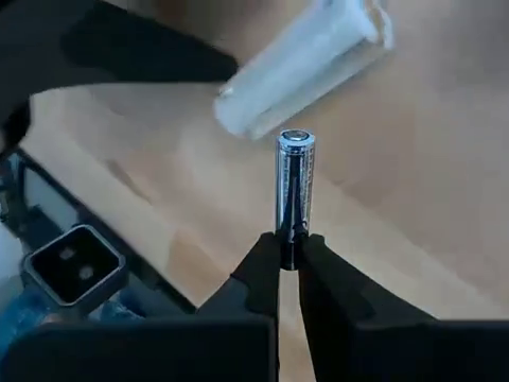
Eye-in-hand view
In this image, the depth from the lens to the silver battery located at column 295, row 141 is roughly 8.9 centimetres.
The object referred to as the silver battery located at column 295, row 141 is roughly 2.8 centimetres long.
